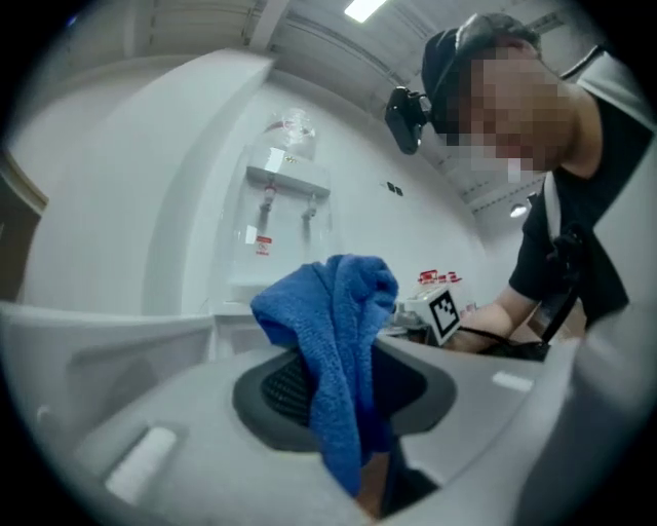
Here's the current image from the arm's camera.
**the spot at (357, 128) vs the spot at (470, 278), which is further away
Reply in plain English.**
Measured from the camera, the farther of the spot at (357, 128) and the spot at (470, 278) is the spot at (470, 278).

**the spot at (284, 275) vs the spot at (323, 137), which is further away
Reply in plain English.**
Measured from the camera, the farther of the spot at (284, 275) and the spot at (323, 137) is the spot at (323, 137).

**the spot at (473, 250) vs the spot at (365, 192), which is further away
Reply in plain English.**
Measured from the camera, the farther of the spot at (473, 250) and the spot at (365, 192) is the spot at (473, 250).

**What distance separates the spot at (393, 153) from the camera? Measure in meters. No need to be exact. Reply in plain English.**
The photo places the spot at (393, 153) at a depth of 1.6 metres.

**The spot at (393, 153) to the spot at (284, 275), how far? Measure in meters. No need to be exact. Reply in plain English.**
The Euclidean distance from the spot at (393, 153) to the spot at (284, 275) measures 2.0 metres.

